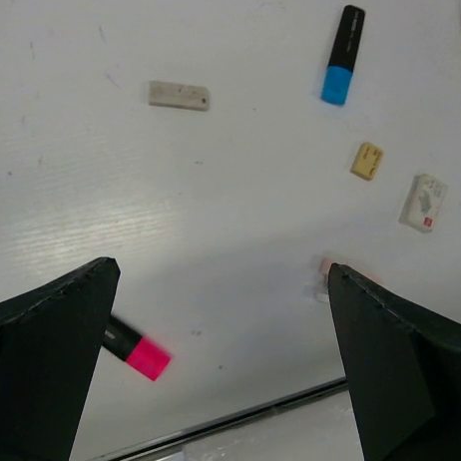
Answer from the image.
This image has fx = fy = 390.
Prompt: Tell me if the blue-ended black marker is further right than the fingers. Reply YES or NO.
Response: YES.

Prompt: How far does the TCP still need to travel forward to reach the level of the blue-ended black marker, in millimeters?
Response: 324 mm from the fingertips.

